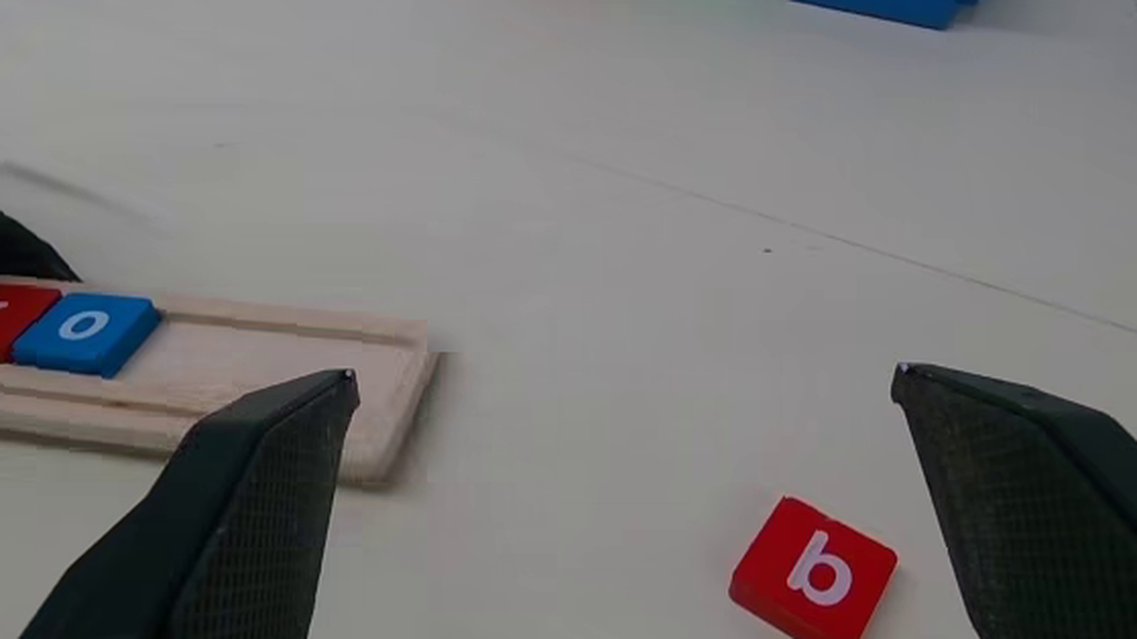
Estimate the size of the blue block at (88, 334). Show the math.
Actual span: about 3.5 cm
Endpoints: (29, 329), (144, 339)
Span in pixels = sqrt((144 - 29)^2 + (339 - 329)^2) = 115 px
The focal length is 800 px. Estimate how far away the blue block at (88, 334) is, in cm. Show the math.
Depth = focal length * actual span / span in pixels = 800 * 3.5 / 115 = 24.3 cm
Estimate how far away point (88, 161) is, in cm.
35.2
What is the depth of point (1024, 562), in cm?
7.7
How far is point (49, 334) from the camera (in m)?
0.25
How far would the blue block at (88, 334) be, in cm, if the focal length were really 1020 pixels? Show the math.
Depth = focal length * actual span / span in pixels = 1020 * 3.5 / 115 = 31.0 cm
